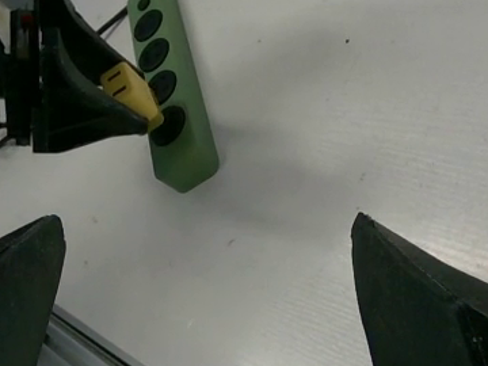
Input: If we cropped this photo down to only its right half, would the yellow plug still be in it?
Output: No.
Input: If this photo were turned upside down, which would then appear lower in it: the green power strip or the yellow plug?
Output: The yellow plug.
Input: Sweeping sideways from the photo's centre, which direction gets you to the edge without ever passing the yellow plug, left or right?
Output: Right.
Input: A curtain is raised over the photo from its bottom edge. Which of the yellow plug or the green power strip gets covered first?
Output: The green power strip.
